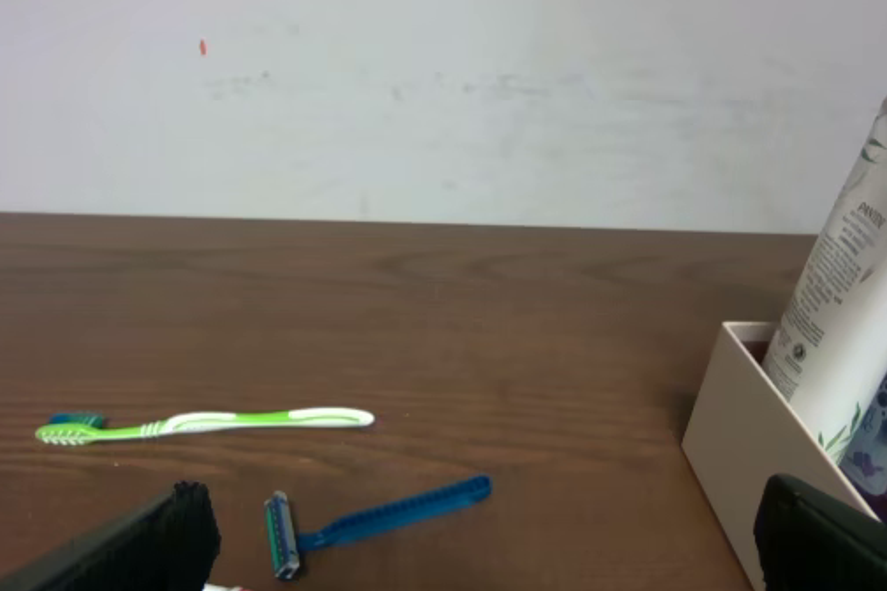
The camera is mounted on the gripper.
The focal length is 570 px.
remaining stroke from the fingertips to the blue razor at (368, 523) (centimetres):
14.0
wrist image vertical delta from the tool axis to the blue razor at (368, 523) (centimetres):
down 15.4
sideways offset of the toothbrush at (74, 428) from fingertips (centimetres):
left 23.2
lateral gap from the fingertips to the blue razor at (368, 523) (centimetres):
left 5.2
